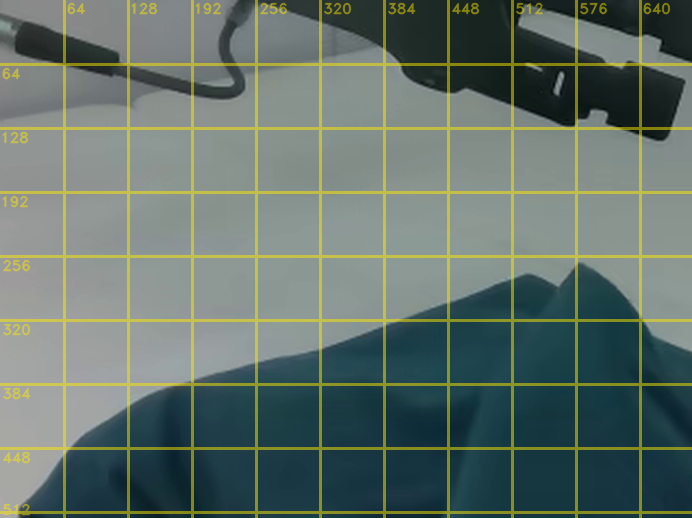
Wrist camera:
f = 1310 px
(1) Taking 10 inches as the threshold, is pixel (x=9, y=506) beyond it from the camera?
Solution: yes
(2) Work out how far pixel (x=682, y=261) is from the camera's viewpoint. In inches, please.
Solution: 26.0 inches
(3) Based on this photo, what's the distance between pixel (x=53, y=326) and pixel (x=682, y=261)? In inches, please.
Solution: 12.1 inches
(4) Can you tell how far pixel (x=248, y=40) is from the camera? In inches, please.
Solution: 42.8 inches
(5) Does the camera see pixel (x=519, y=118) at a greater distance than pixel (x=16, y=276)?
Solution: yes
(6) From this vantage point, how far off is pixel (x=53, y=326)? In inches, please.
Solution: 24.2 inches
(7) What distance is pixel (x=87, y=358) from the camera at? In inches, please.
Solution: 22.8 inches
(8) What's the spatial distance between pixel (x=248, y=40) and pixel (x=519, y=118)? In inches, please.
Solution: 10.7 inches
